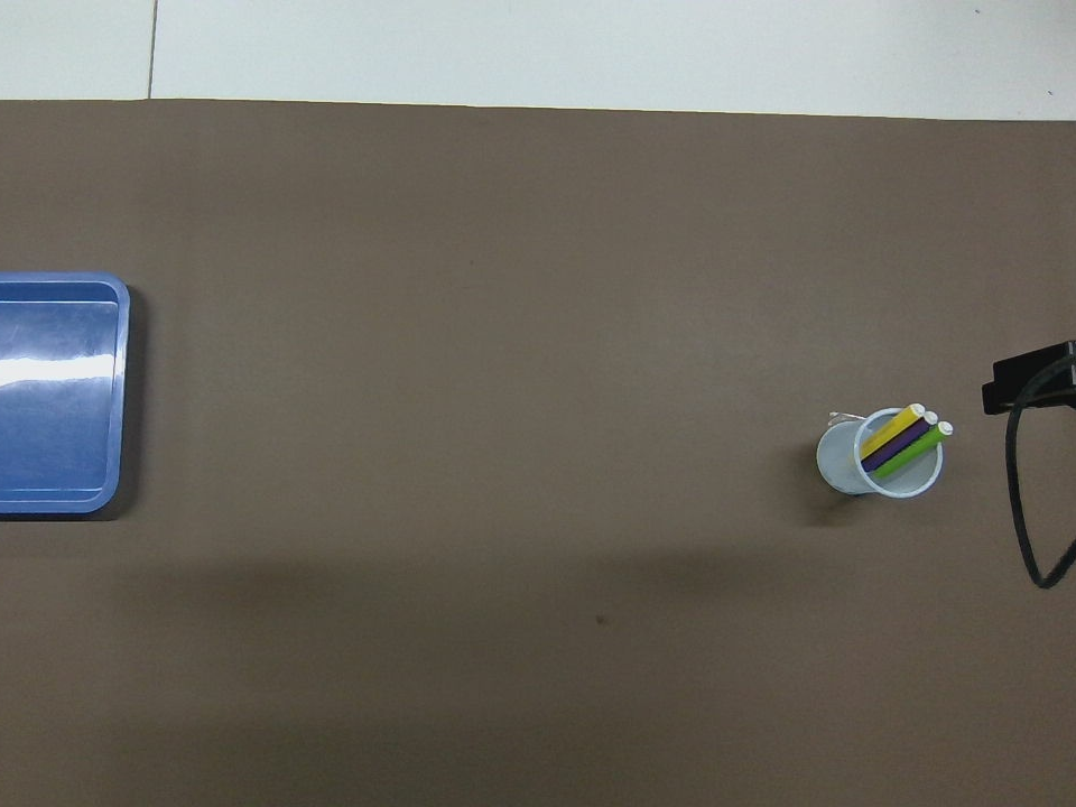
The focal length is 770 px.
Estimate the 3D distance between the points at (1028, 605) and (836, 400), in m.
0.305
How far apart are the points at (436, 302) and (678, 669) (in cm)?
49.5
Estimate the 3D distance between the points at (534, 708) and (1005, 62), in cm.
96.3
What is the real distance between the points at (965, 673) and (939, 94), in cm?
68.3
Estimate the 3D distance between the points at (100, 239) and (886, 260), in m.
0.931
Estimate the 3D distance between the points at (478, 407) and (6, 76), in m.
0.705
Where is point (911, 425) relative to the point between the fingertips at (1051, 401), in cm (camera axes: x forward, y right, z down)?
24.4, 4.3, 2.3
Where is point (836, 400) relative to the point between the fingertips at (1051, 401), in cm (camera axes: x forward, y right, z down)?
35.2, 1.8, -0.2
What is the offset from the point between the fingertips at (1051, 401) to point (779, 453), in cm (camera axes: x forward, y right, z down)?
34.7, -5.0, 5.8
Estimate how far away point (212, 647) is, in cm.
83.9
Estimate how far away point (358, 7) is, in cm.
95.6
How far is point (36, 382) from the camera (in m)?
0.877
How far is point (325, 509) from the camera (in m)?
0.860
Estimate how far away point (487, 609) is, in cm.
85.1
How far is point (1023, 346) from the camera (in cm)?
89.4
